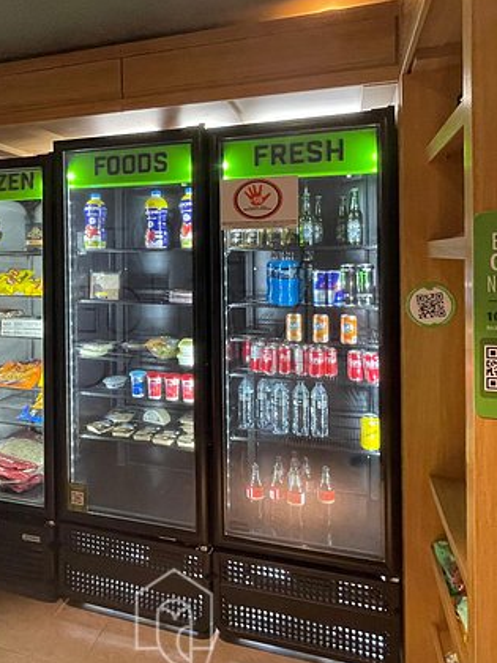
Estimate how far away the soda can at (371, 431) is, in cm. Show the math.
Edges: (370, 413), (370, 453)
Physical size: about 15.1 cm
Apparent size = 453 - 413 = 40 px
Focal length: about 510 px
Depth = focal length * physical size / apparent size = 510 * 15.1 / 40 = 192.5 cm
